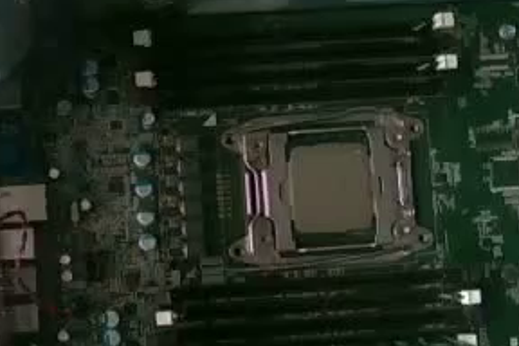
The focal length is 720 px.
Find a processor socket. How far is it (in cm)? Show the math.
Location: (328, 173)
Edges: (245, 193), (411, 182)
Size in pixels = sqrt((411 - 245)^2 + (193 - 182)^2) = 166 px
True size: about 8.3 cm
Distance = focal length * true size / size in pixels = 720 * 8.3 / 166 = 36.0 cm
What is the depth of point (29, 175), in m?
0.355
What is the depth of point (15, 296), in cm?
34.0
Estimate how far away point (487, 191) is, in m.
0.361
